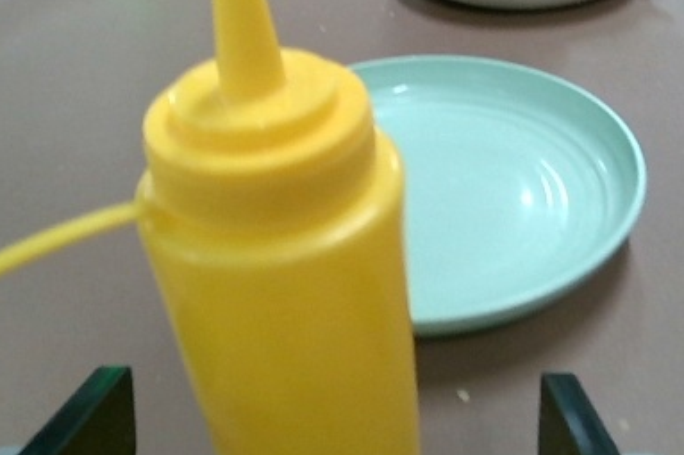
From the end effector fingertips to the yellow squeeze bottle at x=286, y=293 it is 2.7in.
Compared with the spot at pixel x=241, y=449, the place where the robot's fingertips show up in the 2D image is higher.
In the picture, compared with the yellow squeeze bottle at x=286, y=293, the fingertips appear lower.
